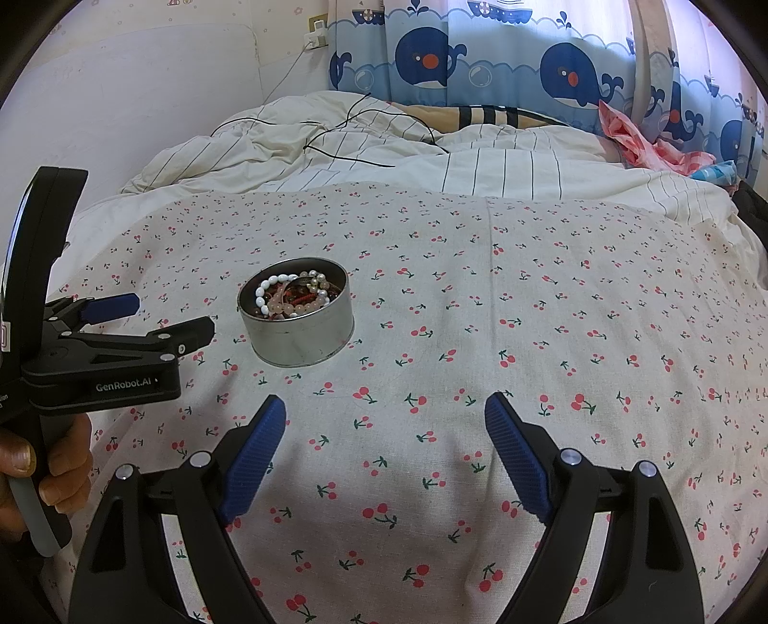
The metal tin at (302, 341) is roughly 8.6 centimetres across.
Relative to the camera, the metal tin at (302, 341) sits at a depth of 21.9 centimetres.
